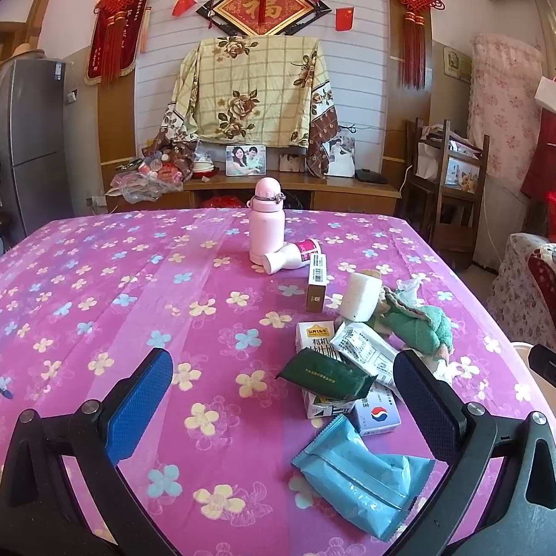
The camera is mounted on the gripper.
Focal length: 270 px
Which is smaller in the real world: the dark green packet near column 316, row 372 or the pink bottle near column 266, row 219? Answer: The dark green packet.
To get the pink bottle over to the blue packet near column 373, row 491, would it have to go right or left in the image? Answer: Right.
Looking at the picture, is the blue packet near column 373, row 491 down or up from the pink bottle? Just say which. Answer: Down.
The dark green packet near column 316, row 372 remains still. In the picture, must the pink bottle travel down or up to get to it? Answer: Down.
